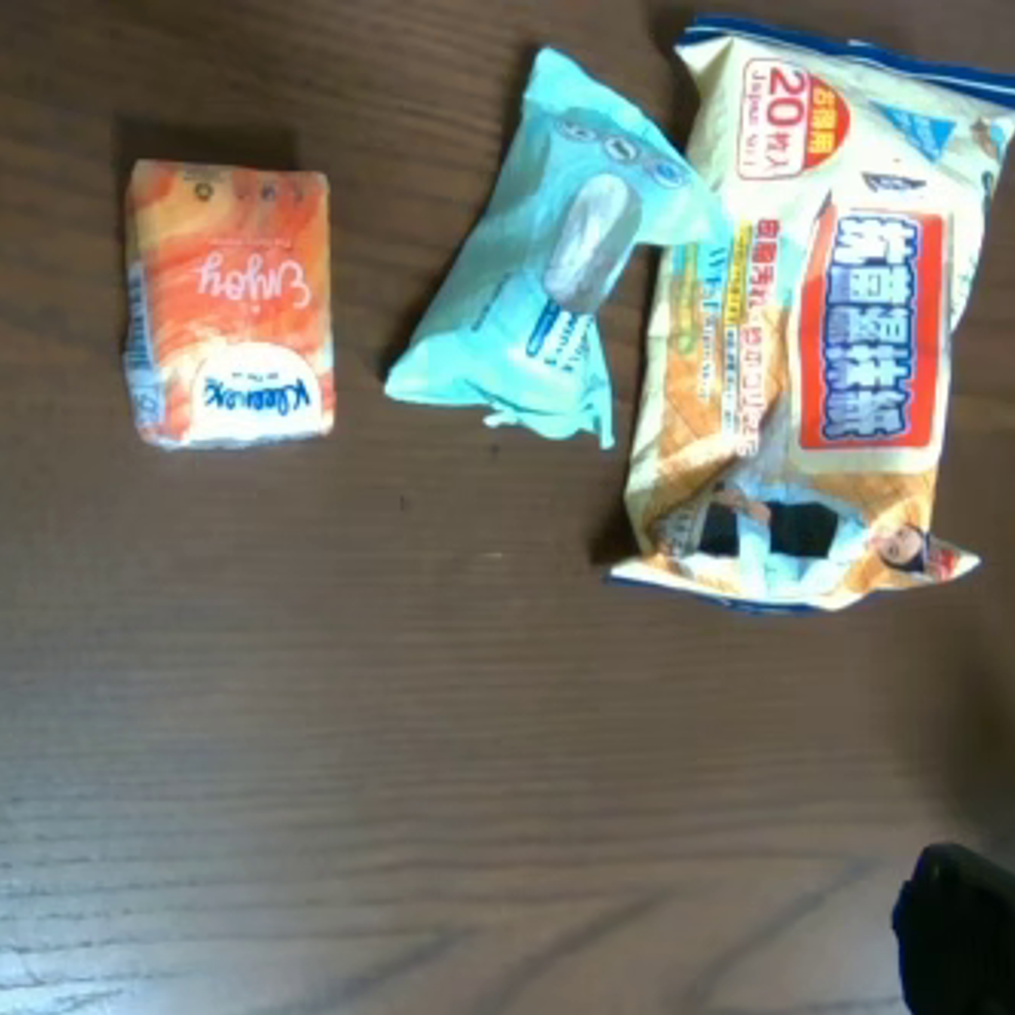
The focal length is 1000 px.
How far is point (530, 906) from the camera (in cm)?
34.8
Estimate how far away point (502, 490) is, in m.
0.338
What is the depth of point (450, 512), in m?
0.330
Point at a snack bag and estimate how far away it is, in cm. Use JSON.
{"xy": [848, 139], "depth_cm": 31.6}
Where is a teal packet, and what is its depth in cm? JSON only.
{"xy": [597, 194], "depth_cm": 29.8}
